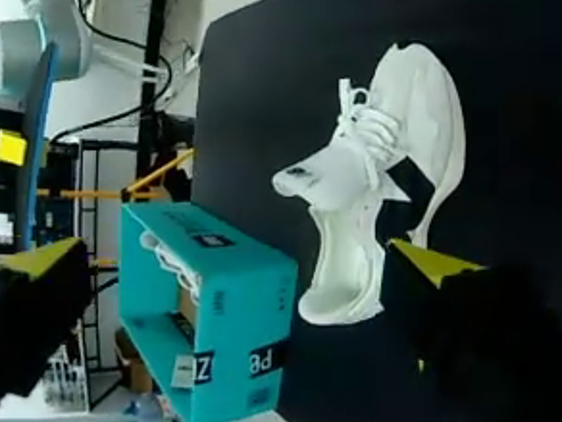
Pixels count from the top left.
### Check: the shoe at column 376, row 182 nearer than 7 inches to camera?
No.

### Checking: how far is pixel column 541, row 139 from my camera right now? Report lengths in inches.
12.0

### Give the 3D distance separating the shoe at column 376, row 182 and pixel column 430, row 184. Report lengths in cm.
6.2

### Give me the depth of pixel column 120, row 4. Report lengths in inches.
114.6

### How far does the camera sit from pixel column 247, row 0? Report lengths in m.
2.042

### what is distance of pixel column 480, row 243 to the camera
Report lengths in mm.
366

